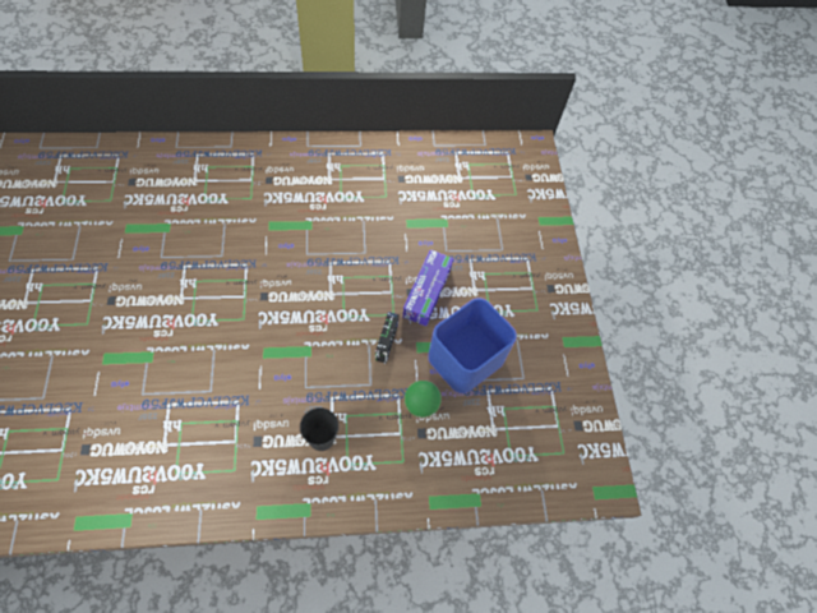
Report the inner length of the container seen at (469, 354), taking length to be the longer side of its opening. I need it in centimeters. 12.1 cm
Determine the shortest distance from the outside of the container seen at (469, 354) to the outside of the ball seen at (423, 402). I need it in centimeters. 3.4 cm
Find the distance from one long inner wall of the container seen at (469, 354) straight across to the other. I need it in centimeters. 10.4 cm
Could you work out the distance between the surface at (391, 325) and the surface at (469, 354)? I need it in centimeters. 16.5 cm
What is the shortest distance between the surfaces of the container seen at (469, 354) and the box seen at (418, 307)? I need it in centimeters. 4.4 cm
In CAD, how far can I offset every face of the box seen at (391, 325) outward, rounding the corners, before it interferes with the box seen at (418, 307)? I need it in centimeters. 2.2 cm
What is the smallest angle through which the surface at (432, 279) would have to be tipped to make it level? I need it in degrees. 0°
